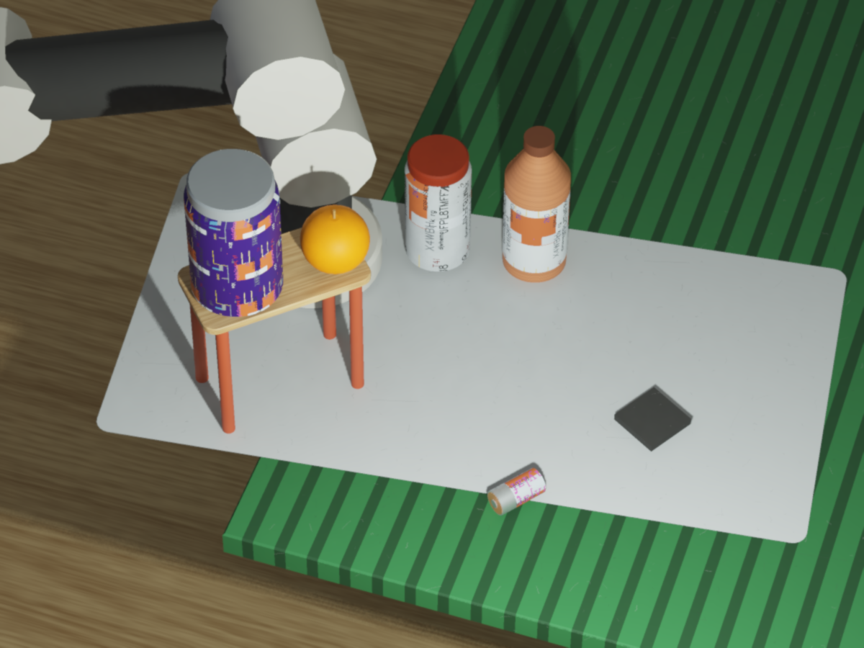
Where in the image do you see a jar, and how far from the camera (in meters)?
[233,232], 2.845 meters

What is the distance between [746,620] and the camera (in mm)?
2914

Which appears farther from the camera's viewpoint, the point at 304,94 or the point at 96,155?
the point at 96,155

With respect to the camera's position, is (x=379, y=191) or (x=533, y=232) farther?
(x=379, y=191)

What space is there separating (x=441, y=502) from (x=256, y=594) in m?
0.81

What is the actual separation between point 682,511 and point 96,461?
111.0 centimetres

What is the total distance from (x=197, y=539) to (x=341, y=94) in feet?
3.31

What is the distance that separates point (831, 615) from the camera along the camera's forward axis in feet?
9.57

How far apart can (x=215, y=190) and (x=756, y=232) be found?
0.65m

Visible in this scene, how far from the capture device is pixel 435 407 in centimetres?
307.6

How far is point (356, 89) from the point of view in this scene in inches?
169.83

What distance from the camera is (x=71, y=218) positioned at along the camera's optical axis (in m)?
4.16

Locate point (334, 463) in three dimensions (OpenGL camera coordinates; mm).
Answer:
(-93, -133, -3031)

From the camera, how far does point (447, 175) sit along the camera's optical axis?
308.4 centimetres

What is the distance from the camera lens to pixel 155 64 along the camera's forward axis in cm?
296.6

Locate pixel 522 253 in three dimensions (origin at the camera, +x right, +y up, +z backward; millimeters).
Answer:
(90, 70, -3151)

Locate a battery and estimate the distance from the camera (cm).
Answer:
[516, 491], 298.0 cm

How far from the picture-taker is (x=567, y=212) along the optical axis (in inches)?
123.21

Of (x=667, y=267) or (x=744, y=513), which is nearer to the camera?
(x=744, y=513)
